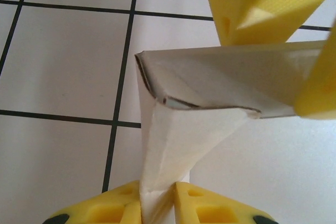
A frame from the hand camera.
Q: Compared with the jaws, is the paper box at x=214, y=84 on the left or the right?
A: Right
